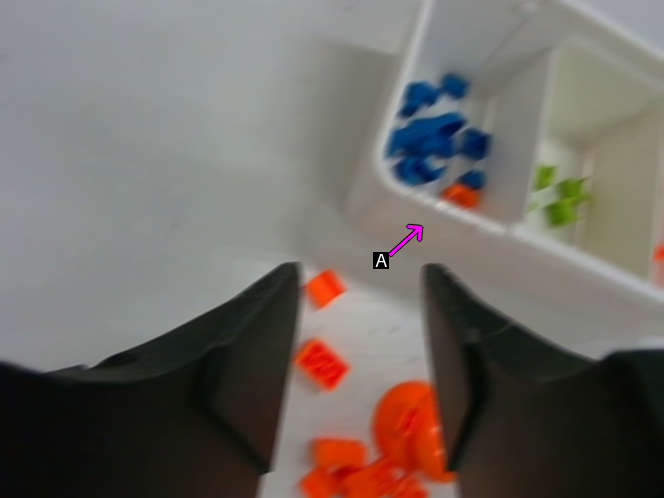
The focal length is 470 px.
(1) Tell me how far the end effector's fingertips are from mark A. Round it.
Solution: 8 centimetres
